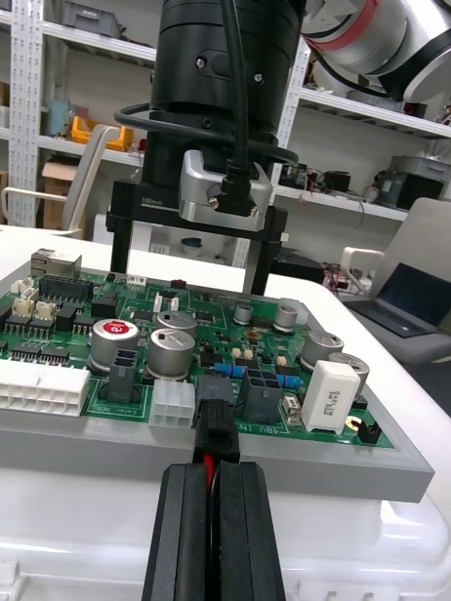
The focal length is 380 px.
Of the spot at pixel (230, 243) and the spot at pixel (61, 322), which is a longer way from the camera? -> Looks like the spot at pixel (230, 243).
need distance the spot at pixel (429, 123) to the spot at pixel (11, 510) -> Close to 2.92 m.
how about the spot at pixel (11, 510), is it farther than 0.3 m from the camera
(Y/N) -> N
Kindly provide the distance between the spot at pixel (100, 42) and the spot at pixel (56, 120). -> 0.54 m
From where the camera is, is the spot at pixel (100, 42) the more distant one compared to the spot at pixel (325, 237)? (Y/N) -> N
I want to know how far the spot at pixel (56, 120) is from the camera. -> The camera is 2.34 m from the spot at pixel (56, 120).
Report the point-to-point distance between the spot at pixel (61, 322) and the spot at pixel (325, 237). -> Just about 3.02 m.
